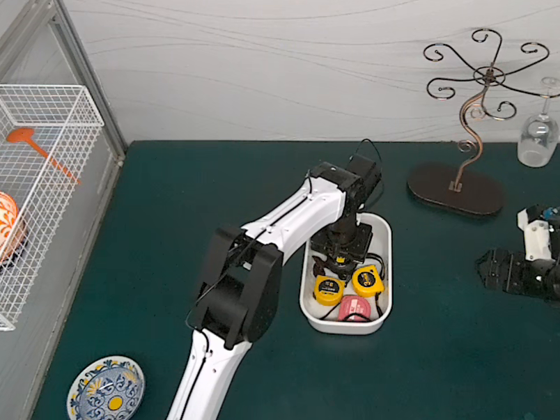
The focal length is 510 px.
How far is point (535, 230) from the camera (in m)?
0.816
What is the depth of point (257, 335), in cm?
63.1
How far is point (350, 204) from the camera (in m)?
0.782
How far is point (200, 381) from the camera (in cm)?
62.7
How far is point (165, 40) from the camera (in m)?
1.035
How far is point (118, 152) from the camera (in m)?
1.232
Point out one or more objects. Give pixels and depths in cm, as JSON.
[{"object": "copper scroll glass stand", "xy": [437, 185], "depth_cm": 113.6}]
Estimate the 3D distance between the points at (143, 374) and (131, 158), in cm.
57.4
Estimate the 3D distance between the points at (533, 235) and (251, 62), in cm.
66.5
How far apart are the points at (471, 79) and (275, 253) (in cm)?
51.1
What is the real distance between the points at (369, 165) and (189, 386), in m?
0.436
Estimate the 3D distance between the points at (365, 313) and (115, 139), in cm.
72.8
